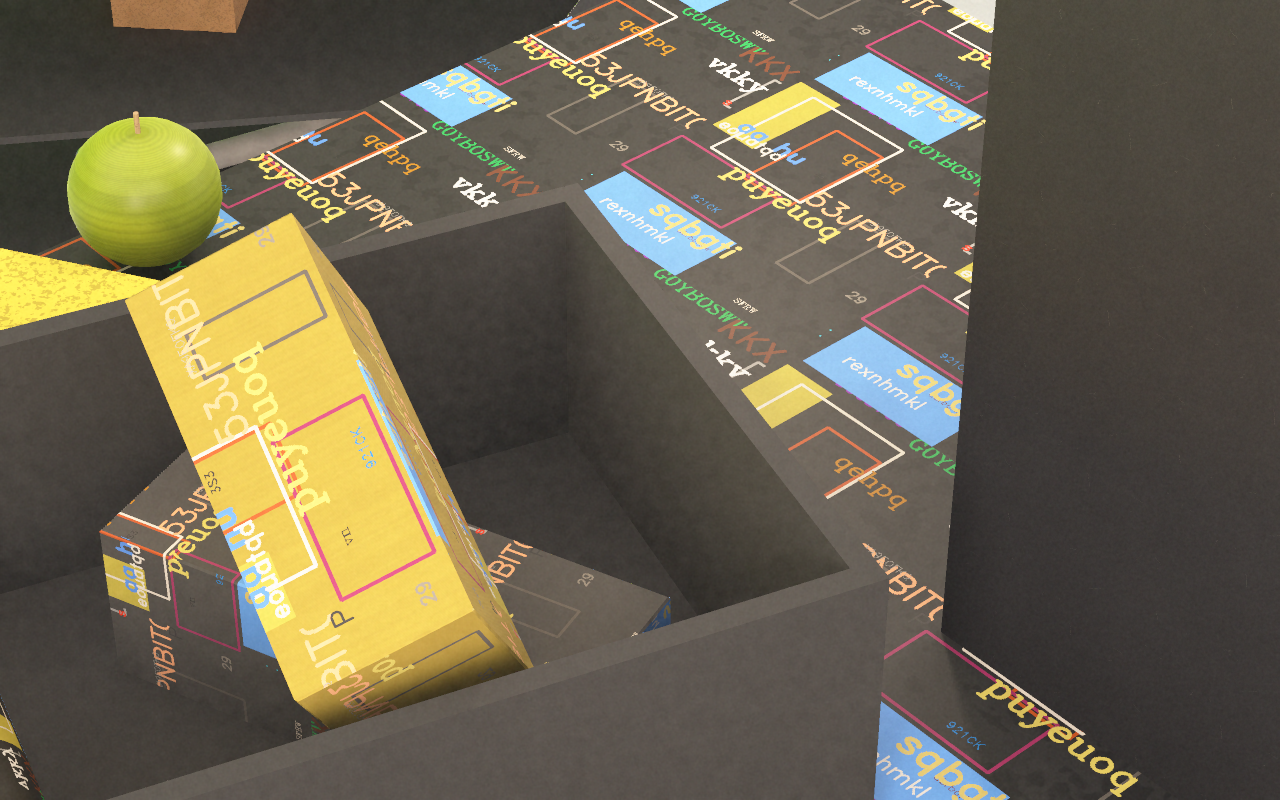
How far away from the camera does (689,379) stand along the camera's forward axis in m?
1.117

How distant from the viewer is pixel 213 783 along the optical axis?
3.091 feet

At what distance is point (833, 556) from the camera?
1.033 metres

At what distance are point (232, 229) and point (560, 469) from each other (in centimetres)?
23.4

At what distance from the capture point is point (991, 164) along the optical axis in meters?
1.036

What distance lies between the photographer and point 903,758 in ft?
3.675

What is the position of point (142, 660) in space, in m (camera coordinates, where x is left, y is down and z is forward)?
(0.187, 0.098, 1.140)

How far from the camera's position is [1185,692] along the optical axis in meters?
1.075

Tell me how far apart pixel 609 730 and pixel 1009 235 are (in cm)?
22.0

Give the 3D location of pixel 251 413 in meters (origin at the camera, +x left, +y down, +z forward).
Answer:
(0.129, 0.004, 1.007)

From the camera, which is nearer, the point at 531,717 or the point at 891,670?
the point at 531,717

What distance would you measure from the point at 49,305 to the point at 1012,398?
0.446m

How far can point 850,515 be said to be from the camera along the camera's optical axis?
1229mm

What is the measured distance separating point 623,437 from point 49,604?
0.234 meters

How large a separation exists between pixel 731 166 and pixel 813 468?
0.741 ft

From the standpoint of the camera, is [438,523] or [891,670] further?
[891,670]

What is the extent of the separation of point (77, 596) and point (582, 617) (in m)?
0.230

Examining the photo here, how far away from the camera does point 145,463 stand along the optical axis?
1.179 meters

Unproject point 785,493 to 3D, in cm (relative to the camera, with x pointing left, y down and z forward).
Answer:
(-5.1, 3.3, 105.9)

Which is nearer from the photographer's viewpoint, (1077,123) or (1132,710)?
(1077,123)

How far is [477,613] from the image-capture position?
0.971m
